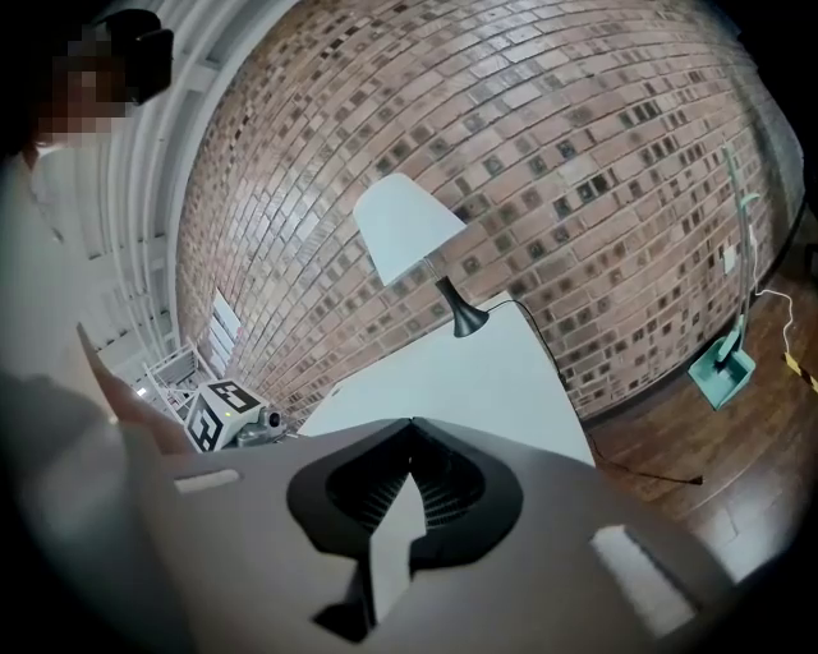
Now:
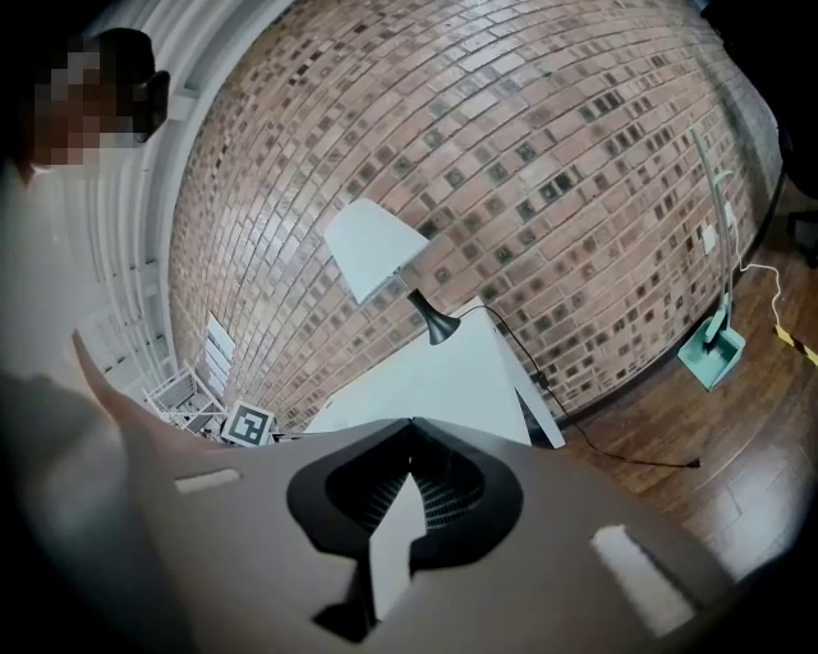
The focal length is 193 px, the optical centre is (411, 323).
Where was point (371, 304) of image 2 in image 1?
[390, 290]
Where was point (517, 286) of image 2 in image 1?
[545, 284]
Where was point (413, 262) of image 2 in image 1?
[441, 248]
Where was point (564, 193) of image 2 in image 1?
[600, 195]
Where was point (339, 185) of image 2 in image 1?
[368, 161]
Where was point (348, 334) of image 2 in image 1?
[362, 319]
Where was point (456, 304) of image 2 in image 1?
[482, 297]
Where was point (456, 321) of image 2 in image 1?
[485, 314]
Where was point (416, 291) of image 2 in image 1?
[445, 279]
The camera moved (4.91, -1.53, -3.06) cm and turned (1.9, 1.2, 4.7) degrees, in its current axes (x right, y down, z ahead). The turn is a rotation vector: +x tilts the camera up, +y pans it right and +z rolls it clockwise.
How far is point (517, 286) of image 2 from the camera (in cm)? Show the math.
In image 1: (545, 284)
Lens distortion: too large to triangulate
Depth by eye ≈ 50.5 cm
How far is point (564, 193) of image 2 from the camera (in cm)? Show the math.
In image 1: (600, 195)
Lens distortion: too large to triangulate
Depth by eye ≈ 37.0 cm
